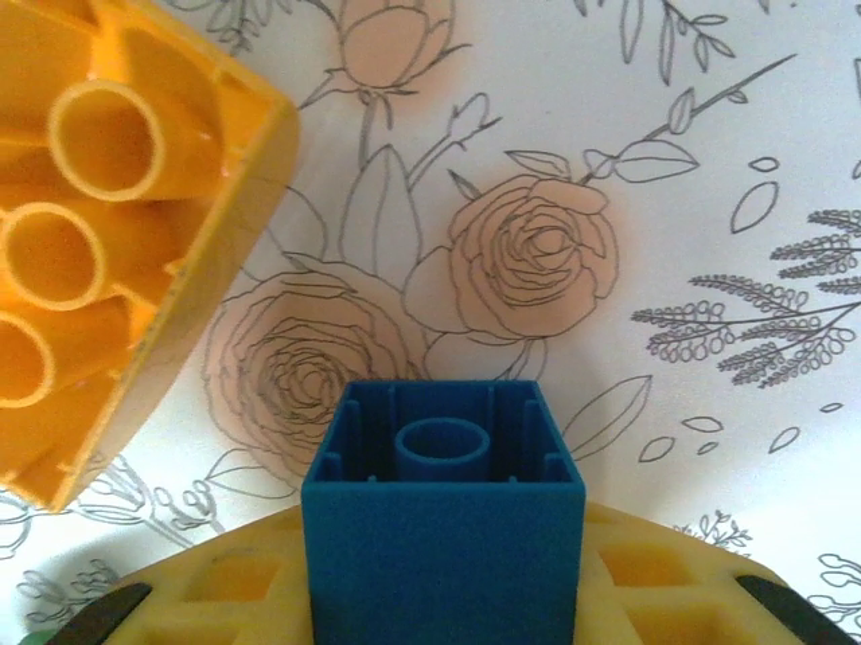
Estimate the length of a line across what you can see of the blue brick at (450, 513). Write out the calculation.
Real span ≈ 3.1 cm
Edges: (303, 513), (583, 513)
Apparent span = 583 - 303 = 280 px
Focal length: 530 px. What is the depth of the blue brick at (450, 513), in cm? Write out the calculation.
Depth = focal length * real span / apparent span = 530 * 3.1 / 280 = 5.9 cm
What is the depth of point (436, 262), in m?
0.083
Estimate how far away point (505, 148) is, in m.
0.078
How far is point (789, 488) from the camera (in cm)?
9.1
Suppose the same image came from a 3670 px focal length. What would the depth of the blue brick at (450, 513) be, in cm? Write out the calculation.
Depth = focal length * real span / apparent span = 3670 * 3.1 / 280 = 40.6 cm
